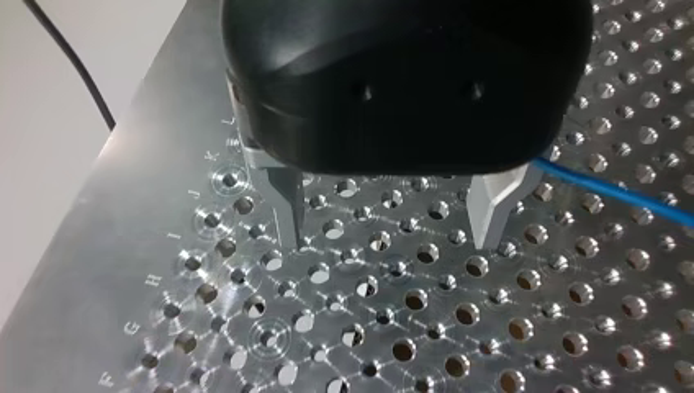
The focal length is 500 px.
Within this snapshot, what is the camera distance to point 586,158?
218 mm

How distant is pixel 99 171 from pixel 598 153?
0.220m

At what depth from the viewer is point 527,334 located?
0.189 meters

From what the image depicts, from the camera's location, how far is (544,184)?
0.701 ft

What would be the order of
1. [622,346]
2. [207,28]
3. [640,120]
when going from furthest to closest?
[207,28] → [640,120] → [622,346]

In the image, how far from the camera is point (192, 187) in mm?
217

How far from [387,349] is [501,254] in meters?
0.062

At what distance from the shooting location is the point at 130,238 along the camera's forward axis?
0.685 ft

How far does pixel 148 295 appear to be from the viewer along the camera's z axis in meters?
0.199

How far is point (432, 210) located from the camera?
215mm

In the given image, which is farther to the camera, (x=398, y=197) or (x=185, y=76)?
(x=185, y=76)

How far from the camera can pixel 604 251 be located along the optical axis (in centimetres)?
20.1

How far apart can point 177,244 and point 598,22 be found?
0.740ft

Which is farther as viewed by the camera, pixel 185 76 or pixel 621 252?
pixel 185 76

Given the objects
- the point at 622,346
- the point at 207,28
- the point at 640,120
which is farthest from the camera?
the point at 207,28

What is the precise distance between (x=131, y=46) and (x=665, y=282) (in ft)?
0.943

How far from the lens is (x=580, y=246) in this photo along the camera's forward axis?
0.203 m

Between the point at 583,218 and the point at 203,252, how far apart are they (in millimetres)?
158

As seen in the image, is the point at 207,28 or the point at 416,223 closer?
the point at 416,223

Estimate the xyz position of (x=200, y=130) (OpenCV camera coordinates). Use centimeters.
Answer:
(-7.0, -3.8, 22.9)

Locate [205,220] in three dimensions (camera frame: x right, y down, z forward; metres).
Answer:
(-0.062, 0.004, 0.211)

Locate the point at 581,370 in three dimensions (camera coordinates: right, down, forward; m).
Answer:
(0.084, 0.059, 0.184)

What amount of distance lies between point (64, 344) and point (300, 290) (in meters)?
0.092
